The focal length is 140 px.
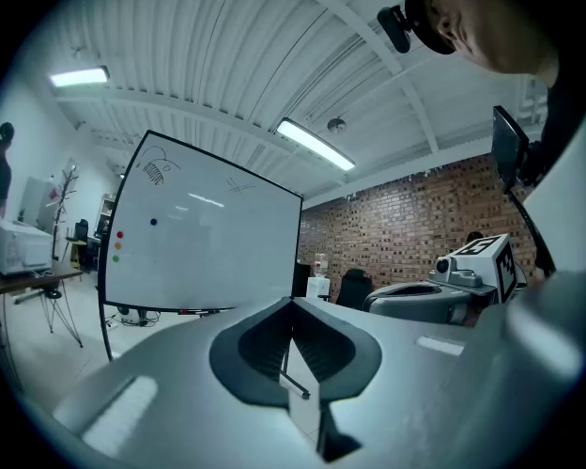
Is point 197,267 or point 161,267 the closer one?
point 161,267

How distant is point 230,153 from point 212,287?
2.565m

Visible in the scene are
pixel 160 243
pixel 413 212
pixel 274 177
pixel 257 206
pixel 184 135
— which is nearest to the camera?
pixel 160 243

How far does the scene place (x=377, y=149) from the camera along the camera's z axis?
186.1 cm

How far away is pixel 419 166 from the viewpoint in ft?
5.134

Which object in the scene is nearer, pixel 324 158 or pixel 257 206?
pixel 257 206

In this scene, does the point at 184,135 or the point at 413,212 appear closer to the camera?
the point at 413,212

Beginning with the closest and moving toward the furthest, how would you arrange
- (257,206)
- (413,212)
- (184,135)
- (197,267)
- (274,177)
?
(197,267)
(257,206)
(413,212)
(184,135)
(274,177)

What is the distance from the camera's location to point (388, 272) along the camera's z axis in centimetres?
178.8

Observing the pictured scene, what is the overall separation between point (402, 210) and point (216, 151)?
10.950 feet

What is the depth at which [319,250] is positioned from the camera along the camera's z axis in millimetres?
2957

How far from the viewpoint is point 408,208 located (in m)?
1.675

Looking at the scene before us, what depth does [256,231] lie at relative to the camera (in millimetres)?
914

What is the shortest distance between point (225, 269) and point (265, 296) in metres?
0.345

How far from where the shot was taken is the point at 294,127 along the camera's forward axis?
4.161 ft

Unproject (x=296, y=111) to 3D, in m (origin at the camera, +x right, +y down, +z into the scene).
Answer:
(0.044, -1.544, 1.436)

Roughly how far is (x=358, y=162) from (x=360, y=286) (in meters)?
2.102

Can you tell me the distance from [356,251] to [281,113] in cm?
235.2

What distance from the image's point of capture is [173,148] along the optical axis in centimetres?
55.5

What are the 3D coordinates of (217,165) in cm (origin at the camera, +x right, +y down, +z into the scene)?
(-45.1, -40.7, 73.5)

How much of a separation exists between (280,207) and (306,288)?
2196 mm

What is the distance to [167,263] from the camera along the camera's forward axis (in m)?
0.554

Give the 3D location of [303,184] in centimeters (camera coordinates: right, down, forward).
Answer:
(25.8, -118.4, 324.7)
